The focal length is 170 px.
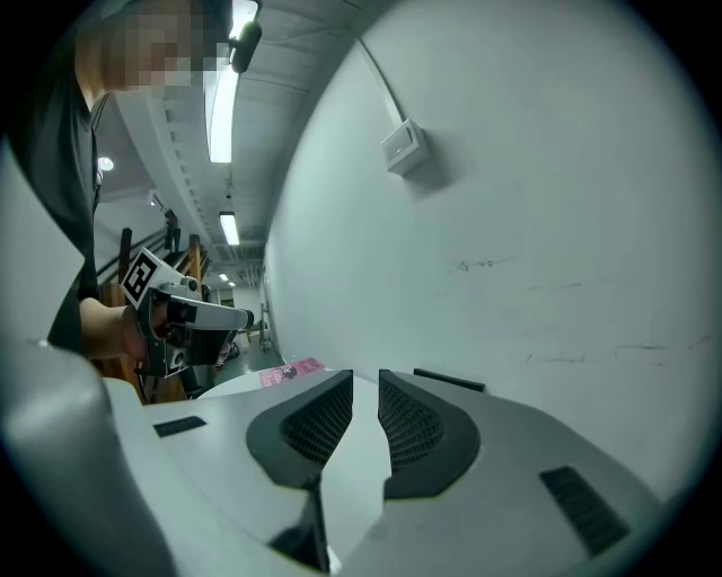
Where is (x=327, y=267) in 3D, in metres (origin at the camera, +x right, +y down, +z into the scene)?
(-0.138, -0.089, 0.714)

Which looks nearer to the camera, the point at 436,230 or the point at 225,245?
the point at 436,230

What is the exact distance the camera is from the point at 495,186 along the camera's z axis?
0.195m

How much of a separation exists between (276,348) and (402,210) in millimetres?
3634

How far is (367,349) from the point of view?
529 mm

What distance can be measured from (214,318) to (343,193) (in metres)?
0.545

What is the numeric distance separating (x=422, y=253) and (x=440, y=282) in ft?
0.230

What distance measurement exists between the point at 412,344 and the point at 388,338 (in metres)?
0.080

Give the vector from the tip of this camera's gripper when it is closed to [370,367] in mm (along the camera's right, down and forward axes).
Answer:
(41, 205, 416)

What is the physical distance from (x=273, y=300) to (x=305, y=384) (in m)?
2.773

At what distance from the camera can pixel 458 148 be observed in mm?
225

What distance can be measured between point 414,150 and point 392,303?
33.7 cm

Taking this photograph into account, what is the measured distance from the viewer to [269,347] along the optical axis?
3599 mm

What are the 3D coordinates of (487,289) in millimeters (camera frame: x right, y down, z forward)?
(202, 1, 232)

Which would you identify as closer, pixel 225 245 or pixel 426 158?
pixel 426 158

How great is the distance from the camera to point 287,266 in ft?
4.638

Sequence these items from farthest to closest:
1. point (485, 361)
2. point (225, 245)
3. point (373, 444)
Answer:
point (225, 245)
point (373, 444)
point (485, 361)

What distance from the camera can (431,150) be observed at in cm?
26.7

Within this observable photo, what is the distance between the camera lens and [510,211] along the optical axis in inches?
7.36

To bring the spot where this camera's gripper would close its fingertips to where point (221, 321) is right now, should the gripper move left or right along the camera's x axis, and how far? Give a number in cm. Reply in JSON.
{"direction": "left", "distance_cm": 15.7}

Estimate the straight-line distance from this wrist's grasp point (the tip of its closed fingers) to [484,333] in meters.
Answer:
0.251

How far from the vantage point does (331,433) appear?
0.083 meters

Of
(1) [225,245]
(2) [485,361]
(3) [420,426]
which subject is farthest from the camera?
(1) [225,245]

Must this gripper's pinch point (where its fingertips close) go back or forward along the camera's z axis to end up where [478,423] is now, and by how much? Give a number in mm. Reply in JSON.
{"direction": "back", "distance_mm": 59}

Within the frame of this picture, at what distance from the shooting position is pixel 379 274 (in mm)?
445

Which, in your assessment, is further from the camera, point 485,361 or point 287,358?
point 287,358

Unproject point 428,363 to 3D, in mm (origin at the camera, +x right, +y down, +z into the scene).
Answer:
(149, 164, 340)
